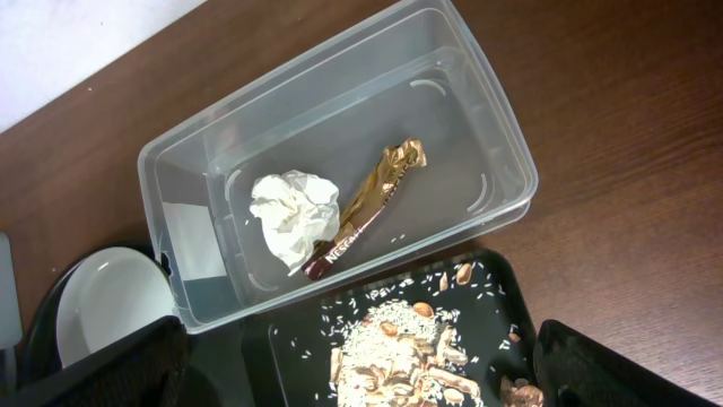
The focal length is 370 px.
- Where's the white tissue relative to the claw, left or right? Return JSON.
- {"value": "left"}
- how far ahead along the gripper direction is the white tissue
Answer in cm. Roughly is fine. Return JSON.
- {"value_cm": 25}
